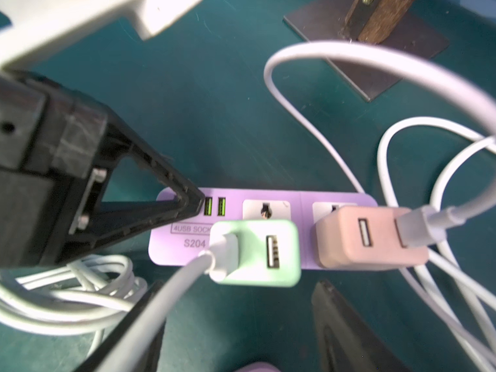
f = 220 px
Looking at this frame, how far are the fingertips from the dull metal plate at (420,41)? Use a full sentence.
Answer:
The Euclidean distance from the gripper fingertips to the dull metal plate at (420,41) is 34.3 cm.
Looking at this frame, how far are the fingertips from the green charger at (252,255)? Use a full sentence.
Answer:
The Euclidean distance from the gripper fingertips to the green charger at (252,255) is 2.0 cm.
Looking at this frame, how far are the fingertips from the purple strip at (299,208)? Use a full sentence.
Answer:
The Euclidean distance from the gripper fingertips to the purple strip at (299,208) is 7.9 cm.
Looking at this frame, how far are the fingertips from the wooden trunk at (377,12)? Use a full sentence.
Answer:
The Euclidean distance from the gripper fingertips to the wooden trunk at (377,12) is 27.4 cm.
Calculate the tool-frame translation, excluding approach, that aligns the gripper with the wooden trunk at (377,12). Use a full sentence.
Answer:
To line the gripper up with the wooden trunk at (377,12) in its own frame, it should move 13.6 cm right and 12.3 cm up.
